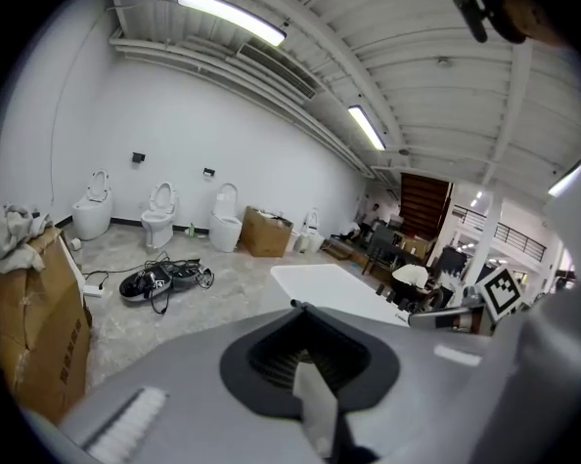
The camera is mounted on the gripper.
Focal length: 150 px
pixel (x=335, y=272) vs pixel (x=296, y=195) closest - Pixel (x=335, y=272).
d(pixel (x=178, y=131), pixel (x=296, y=195)) - 2.46 meters.
estimated 3D distance, pixel (x=294, y=191) to pixel (x=192, y=190) - 1.98 meters.
pixel (x=178, y=131) depth - 1.63 meters.
